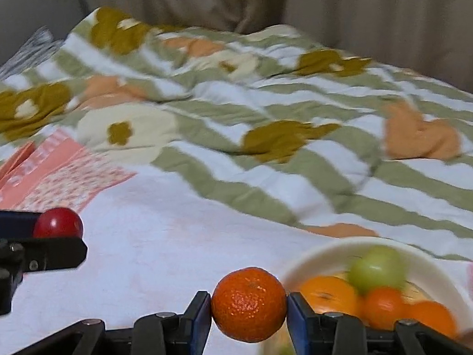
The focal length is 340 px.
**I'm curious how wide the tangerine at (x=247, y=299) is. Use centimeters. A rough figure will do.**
3

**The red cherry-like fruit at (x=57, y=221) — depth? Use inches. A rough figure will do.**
7

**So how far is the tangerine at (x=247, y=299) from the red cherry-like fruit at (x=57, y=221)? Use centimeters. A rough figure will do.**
12

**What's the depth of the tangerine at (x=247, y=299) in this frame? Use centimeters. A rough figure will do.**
13

